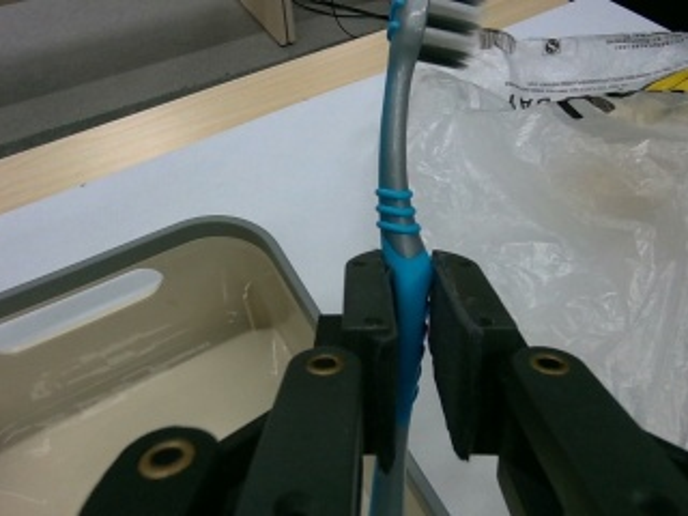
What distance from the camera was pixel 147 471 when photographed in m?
0.055

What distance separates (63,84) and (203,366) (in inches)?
68.10

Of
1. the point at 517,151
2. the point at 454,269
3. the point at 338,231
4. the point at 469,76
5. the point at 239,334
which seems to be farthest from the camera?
the point at 469,76

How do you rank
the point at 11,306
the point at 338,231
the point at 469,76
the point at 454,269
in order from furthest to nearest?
the point at 469,76, the point at 338,231, the point at 11,306, the point at 454,269

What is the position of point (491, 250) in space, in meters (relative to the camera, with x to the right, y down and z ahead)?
(0.073, -0.004, 0.227)

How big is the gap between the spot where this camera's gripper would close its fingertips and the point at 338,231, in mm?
228

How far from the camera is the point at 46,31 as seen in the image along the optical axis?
182.5 cm

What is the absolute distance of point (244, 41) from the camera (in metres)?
1.783

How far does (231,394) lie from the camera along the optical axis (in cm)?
26.6

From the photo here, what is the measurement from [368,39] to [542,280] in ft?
1.363

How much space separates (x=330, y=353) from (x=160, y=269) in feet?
0.613

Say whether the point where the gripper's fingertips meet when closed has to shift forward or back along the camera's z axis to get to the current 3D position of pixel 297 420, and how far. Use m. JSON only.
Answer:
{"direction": "back", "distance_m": 0.053}

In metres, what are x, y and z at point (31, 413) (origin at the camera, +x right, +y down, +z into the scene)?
(-0.164, 0.082, 0.253)

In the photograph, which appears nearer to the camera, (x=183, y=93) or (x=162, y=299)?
(x=162, y=299)

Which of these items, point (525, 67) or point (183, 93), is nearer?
point (525, 67)

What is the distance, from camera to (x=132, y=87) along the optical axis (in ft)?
5.290

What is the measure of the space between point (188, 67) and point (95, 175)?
1.447 metres

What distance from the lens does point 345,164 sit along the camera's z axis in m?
0.380

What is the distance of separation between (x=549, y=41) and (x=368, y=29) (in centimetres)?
155.4

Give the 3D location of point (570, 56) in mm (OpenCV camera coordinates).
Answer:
(197, -175, 393)

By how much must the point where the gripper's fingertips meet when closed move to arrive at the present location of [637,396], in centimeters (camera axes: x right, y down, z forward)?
(8.9, 4.2, 4.8)

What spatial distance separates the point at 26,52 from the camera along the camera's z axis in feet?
5.710

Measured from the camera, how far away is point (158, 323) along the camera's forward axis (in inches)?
10.28

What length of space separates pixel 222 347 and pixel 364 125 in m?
0.230

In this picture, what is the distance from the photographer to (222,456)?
6.1cm

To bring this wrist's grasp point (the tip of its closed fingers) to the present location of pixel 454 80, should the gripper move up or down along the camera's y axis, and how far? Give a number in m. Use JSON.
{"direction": "up", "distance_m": 0.134}

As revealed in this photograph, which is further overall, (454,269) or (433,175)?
(433,175)
